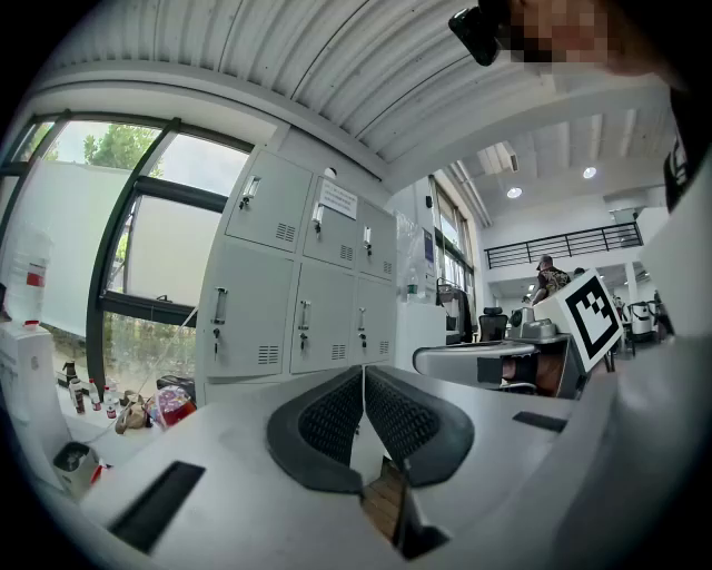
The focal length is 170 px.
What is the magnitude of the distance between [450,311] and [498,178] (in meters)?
4.540

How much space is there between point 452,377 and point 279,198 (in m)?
0.743

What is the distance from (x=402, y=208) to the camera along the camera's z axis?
6.522 feet

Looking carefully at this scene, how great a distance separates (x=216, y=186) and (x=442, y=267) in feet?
11.622

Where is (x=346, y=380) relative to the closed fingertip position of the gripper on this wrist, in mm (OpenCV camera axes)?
(-15, 1, -23)

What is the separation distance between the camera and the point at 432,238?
244.0cm

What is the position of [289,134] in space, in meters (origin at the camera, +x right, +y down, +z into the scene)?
(-0.586, -1.280, 1.088)

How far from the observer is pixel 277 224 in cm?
58.1

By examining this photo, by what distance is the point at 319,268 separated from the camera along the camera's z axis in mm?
679

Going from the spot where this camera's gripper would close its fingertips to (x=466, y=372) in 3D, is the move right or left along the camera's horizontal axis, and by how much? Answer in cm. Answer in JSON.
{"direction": "right", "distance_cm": 7.6}

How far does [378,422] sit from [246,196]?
2.277 feet

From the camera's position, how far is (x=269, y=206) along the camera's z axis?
565mm

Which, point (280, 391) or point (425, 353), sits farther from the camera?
point (425, 353)

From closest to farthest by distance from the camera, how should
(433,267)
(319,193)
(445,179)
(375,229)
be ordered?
(319,193) < (375,229) < (433,267) < (445,179)

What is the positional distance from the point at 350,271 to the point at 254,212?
0.472m

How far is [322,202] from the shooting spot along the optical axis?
0.716 m

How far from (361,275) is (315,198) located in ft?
1.370

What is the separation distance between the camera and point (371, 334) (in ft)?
2.669

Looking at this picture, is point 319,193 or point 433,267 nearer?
point 319,193

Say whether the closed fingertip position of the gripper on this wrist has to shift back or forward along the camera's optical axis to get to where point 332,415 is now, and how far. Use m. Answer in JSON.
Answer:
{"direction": "back", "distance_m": 0.038}

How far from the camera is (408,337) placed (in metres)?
0.922

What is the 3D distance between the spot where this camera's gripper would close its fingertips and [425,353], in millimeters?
57

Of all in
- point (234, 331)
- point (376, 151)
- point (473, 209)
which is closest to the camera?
point (234, 331)

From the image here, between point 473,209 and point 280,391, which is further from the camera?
point 473,209

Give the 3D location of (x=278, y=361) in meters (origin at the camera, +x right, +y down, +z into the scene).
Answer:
(-0.281, 0.269, 0.528)

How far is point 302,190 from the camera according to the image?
2.151 feet

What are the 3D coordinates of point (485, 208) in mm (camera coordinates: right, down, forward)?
(4302, -2580, 4643)
